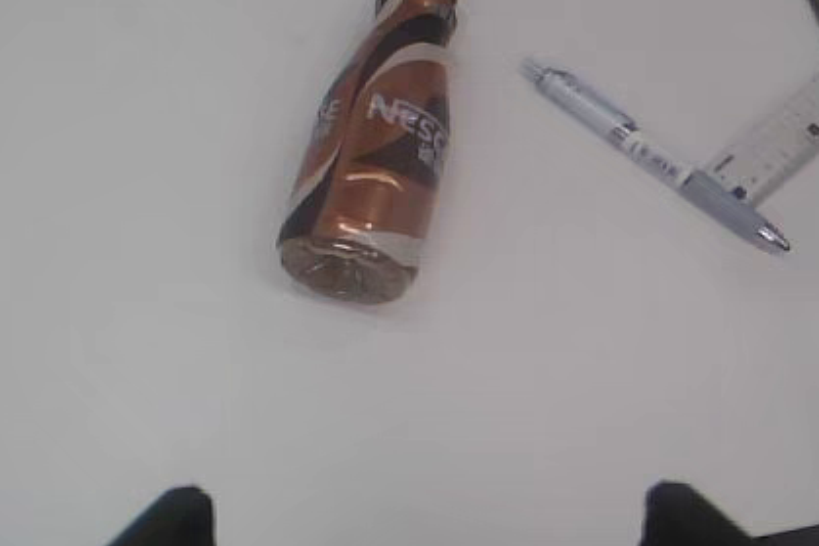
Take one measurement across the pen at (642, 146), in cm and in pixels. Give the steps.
Real size ~ 14.9 cm
Edges: (524, 60), (785, 251)
Size in the image = sqrt((785 - 524)**2 + (251 - 60)**2) = 323 px
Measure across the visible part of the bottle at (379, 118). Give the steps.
Real size ~ 5.4 cm
Edges: (322, 101), (447, 140)
Size in the image = sqrt((447 - 322)**2 + (140 - 101)**2) = 131 px
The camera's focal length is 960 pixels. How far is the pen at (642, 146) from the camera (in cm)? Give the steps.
Depth = focal length * real size / size in the image = 960 * 14.9 / 323 = 44.3 cm
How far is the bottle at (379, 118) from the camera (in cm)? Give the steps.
Depth = focal length * real size / size in the image = 960 * 5.4 / 131 = 39.6 cm
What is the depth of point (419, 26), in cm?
41.3
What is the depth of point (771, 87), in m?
0.474
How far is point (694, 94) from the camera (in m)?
0.468
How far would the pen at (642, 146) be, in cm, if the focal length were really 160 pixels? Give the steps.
Depth = focal length * real size / size in the image = 160 * 14.9 / 323 = 7.4 cm
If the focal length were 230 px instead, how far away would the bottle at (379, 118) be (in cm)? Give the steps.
Depth = focal length * real size / size in the image = 230 * 5.4 / 131 = 9.5 cm
